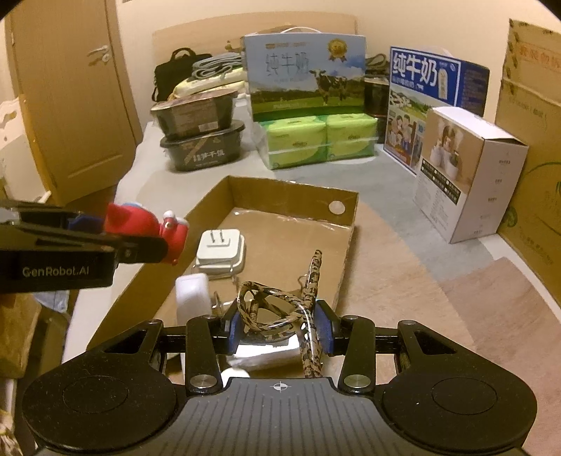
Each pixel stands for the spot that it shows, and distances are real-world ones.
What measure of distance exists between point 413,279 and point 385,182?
25.3 centimetres

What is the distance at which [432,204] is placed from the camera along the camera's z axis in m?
0.389

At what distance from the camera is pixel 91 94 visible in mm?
1169

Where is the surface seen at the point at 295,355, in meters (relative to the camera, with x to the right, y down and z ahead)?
(0.014, 0.101, 0.220)

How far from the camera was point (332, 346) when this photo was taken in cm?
9.5

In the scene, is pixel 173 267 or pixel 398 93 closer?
pixel 173 267

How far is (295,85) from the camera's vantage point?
1.633ft

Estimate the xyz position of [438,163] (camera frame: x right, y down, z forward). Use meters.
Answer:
(0.252, -0.125, 0.348)

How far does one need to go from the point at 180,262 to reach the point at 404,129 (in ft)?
1.750

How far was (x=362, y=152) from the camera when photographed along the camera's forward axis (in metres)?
0.575

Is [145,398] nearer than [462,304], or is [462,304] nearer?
[145,398]

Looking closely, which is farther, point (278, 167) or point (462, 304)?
point (278, 167)

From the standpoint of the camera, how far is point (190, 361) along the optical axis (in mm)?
65

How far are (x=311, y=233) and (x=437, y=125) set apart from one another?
0.268 meters

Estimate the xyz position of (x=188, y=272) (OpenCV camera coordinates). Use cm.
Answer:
(-12.6, 4.1, 34.7)

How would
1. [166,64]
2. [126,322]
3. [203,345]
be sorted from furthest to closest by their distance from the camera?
1. [166,64]
2. [126,322]
3. [203,345]

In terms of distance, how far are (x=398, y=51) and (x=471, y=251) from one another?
1.455 ft

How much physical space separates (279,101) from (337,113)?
14.2 cm

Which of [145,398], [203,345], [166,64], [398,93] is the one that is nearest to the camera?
[145,398]

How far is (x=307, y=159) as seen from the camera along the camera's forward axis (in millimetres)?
556

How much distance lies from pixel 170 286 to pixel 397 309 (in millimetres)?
291

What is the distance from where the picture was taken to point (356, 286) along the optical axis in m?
0.320

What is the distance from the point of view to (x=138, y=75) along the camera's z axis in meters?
1.217
